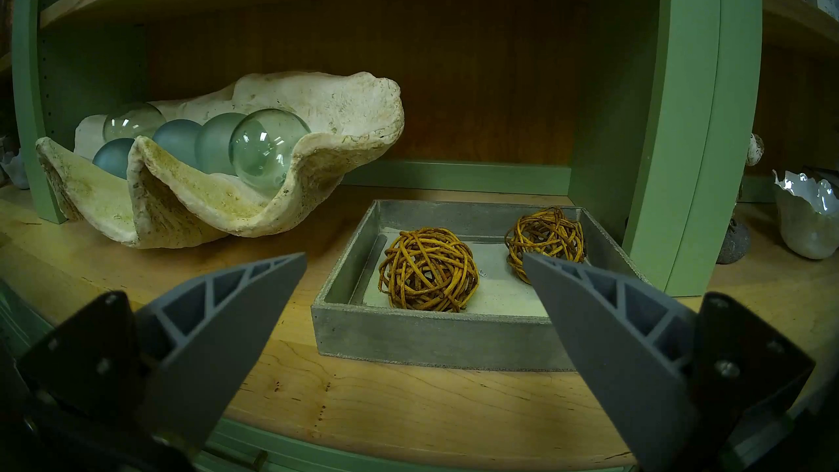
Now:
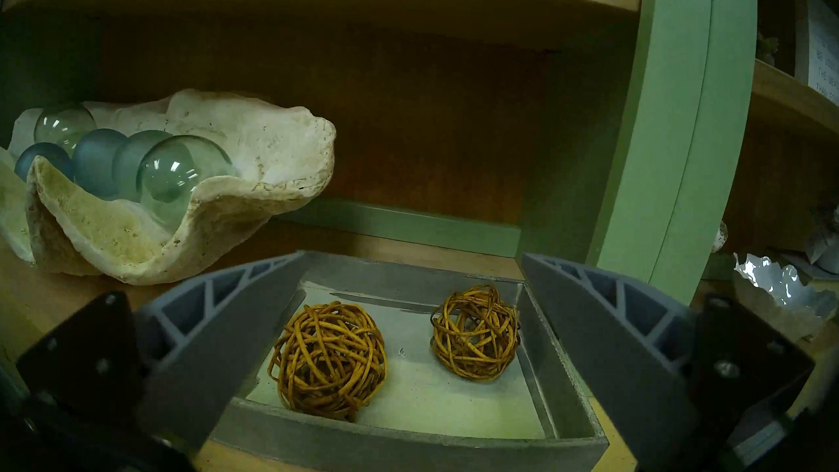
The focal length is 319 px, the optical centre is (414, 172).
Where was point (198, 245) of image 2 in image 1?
[299, 196]
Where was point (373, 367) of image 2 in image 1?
[469, 271]
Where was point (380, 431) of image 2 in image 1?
[486, 317]
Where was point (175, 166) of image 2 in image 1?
[263, 136]
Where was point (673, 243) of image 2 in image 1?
[714, 146]
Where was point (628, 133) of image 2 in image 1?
[664, 50]
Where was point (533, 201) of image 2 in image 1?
[581, 138]
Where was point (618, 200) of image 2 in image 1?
[662, 110]
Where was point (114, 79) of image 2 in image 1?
[169, 79]
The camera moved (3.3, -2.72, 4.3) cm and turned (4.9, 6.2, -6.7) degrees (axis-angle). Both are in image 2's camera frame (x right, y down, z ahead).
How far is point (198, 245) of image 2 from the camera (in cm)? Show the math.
Same point in image 1: (299, 196)
Lens distortion: too large to triangulate
Depth by eye ≈ 24.8 cm
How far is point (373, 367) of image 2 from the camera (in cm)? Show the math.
Same point in image 1: (469, 271)
Lens distortion: too large to triangulate
Depth by eye ≈ 20.3 cm
